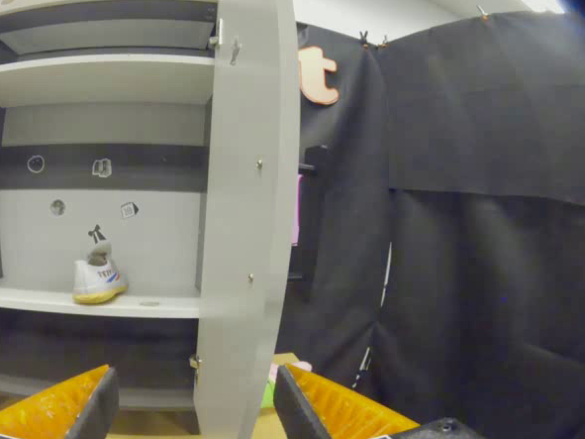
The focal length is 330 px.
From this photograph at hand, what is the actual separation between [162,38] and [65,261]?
25.39 inches

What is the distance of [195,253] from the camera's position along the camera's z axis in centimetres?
72.3

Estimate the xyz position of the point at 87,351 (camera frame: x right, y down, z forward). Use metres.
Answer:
(-0.415, 0.317, 0.508)

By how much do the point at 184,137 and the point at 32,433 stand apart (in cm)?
72.0

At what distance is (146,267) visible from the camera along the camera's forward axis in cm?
68.0

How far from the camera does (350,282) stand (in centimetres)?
117.8

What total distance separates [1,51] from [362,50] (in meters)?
1.239

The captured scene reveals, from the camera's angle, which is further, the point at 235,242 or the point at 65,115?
the point at 65,115

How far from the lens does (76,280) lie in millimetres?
408

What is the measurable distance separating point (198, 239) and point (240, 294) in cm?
47.5

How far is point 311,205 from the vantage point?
1.103 m

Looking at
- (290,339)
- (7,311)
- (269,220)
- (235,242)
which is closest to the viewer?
(269,220)

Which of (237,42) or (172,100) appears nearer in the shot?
(237,42)

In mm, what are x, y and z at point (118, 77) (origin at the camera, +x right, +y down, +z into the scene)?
(-284, -302, 455)

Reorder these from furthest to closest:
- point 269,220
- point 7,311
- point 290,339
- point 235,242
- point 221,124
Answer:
point 290,339
point 7,311
point 221,124
point 235,242
point 269,220

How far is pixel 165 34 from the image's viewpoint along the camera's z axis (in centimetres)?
54.9

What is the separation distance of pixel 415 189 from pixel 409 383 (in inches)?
30.83

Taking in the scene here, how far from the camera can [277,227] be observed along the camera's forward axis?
22.0 cm

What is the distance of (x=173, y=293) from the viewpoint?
0.601 m

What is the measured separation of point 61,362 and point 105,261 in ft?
0.873

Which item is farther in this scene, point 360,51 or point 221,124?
point 360,51

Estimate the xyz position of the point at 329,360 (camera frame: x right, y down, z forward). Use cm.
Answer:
(18.8, 64.2, 120.1)

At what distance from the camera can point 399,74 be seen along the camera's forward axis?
106.2cm
